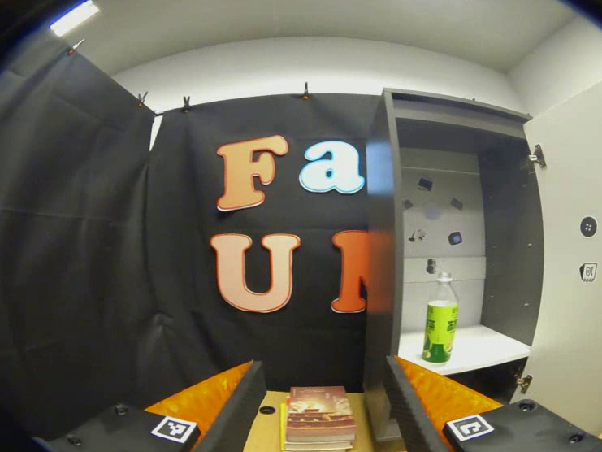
Prompt: Looking at this photo, what's the depth of the surface at (152,132) in inches? Roughly is fine.
Response: 40 inches

Prompt: Please give distance of the surface at (275,318) from the surface at (125,317). [inches] Roughly is fine.
Response: 22 inches

Prompt: Less than 60 inches between the lens and the surface at (275,318)? Return a boolean.
Response: True

Prompt: What's the range from the camera to the surface at (330,370) in inches? Roughly is fine.
Response: 32 inches

